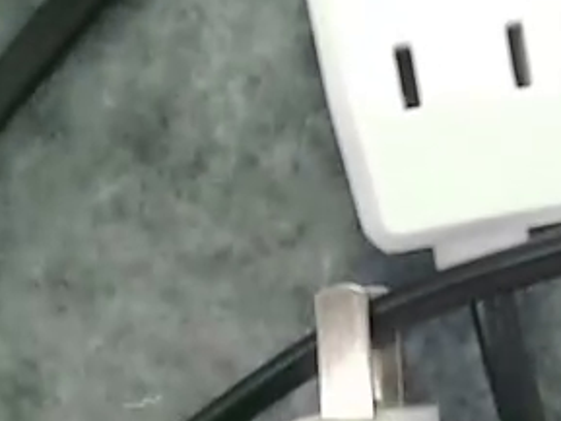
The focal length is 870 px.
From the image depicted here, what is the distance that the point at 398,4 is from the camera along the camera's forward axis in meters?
0.10

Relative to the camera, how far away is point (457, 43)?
3.73 inches

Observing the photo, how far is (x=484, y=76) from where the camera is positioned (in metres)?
0.10

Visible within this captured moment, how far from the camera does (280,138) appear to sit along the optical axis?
0.12 meters

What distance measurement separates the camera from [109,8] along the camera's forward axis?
11.7 cm

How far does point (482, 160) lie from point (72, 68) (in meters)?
0.05

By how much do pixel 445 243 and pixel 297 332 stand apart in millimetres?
27

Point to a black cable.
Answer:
(532,260)

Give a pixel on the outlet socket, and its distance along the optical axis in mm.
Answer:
[435,37], 95 mm

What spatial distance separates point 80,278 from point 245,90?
3.3 centimetres

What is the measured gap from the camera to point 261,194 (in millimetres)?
117

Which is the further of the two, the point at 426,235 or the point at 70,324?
the point at 70,324

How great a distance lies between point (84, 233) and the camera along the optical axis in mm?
118

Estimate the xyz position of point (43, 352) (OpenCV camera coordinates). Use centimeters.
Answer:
(-3.1, 1.9, 11.9)

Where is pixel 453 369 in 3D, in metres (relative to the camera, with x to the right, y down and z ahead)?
(0.024, 0.022, 0.118)

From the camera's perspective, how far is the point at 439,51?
0.312 feet
